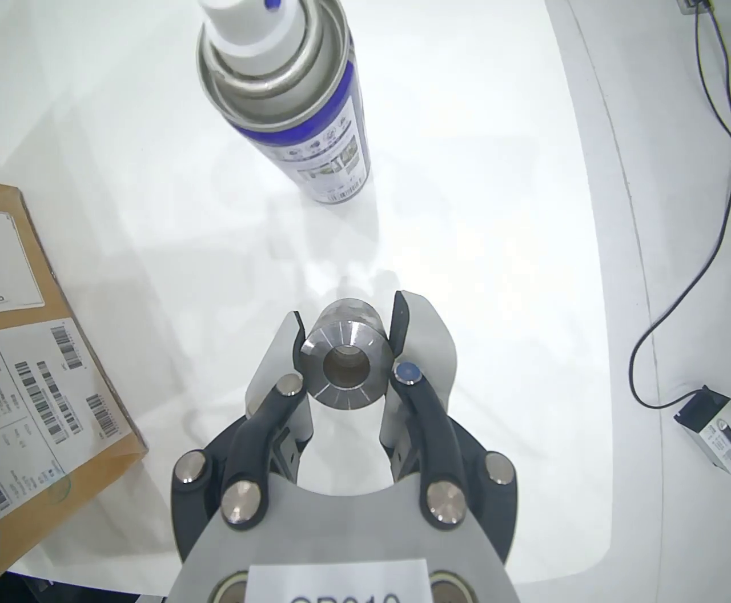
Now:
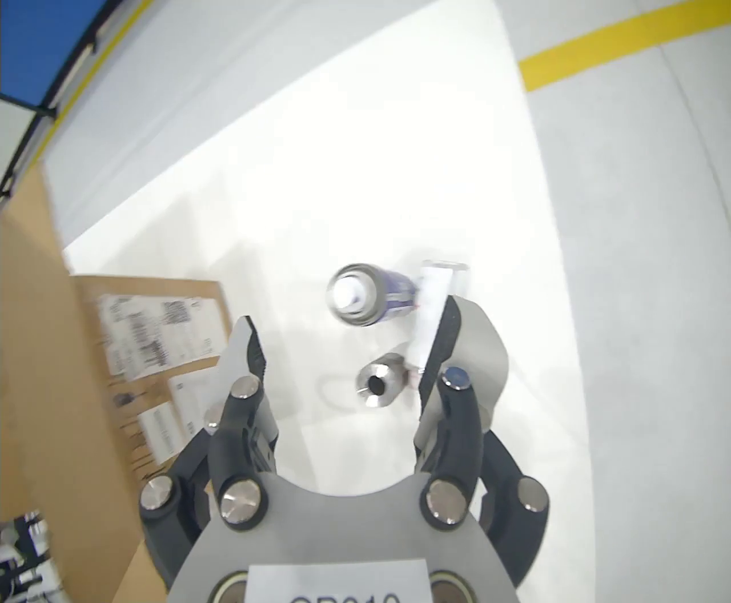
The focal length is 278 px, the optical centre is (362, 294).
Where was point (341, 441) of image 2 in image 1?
hidden
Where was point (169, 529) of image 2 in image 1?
on the gripper
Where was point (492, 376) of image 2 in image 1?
moved
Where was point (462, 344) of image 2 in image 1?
moved
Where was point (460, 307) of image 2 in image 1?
moved
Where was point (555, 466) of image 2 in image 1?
[563, 380]
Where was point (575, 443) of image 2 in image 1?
[586, 346]
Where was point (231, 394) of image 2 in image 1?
on the gripper
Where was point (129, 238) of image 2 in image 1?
out of view
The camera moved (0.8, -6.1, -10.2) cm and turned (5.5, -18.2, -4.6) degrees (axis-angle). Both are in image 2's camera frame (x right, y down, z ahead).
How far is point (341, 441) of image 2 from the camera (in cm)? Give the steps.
In image 1: hidden, so can't triangulate
Depth by eye ~ 30.4 cm
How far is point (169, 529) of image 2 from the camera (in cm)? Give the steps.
In image 1: it moves with the camera, so can't triangulate
Depth by eye ~ 6.0 cm
